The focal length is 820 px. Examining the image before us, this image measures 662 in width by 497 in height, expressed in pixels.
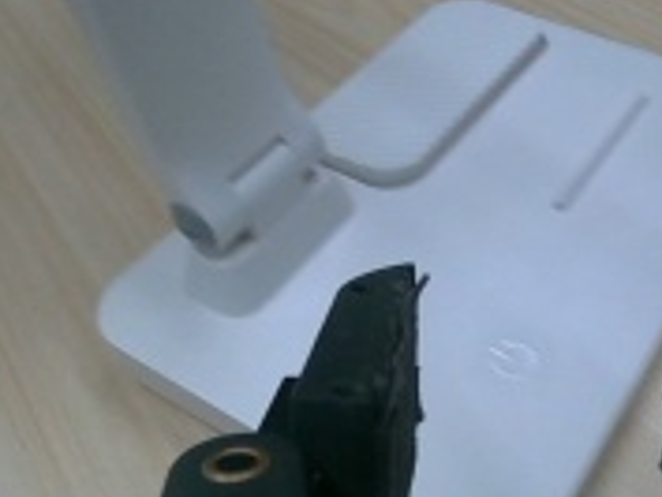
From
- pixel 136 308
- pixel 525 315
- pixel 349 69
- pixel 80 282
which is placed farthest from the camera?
pixel 349 69

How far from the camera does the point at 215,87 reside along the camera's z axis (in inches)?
7.26

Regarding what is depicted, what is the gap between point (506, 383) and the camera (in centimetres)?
17.8

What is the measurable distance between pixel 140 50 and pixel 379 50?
147mm

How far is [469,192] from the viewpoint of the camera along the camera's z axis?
0.22m

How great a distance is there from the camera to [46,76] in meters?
0.32

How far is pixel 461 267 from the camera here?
200mm

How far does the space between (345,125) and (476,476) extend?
0.12 metres

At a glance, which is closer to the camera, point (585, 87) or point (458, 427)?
point (458, 427)

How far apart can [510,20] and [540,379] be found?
14.8 cm

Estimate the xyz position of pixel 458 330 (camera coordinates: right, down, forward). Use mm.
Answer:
(30, 19, 188)

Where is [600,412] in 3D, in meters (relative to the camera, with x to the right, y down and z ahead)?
(0.059, 0.036, 0.170)

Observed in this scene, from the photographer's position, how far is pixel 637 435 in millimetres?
173

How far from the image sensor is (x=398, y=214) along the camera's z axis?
0.22 meters

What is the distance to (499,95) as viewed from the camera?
0.25 m

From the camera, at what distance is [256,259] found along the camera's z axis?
7.97 inches

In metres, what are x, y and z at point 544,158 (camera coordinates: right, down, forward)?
(0.060, -0.025, 0.224)

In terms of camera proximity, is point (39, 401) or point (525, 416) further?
point (39, 401)

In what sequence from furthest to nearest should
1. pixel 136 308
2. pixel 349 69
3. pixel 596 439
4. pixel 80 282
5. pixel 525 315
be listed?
pixel 349 69, pixel 80 282, pixel 136 308, pixel 525 315, pixel 596 439

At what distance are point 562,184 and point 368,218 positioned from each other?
0.05 metres

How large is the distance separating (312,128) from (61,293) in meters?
0.08

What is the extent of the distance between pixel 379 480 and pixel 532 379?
11.3 centimetres

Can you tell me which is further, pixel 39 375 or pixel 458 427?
pixel 39 375
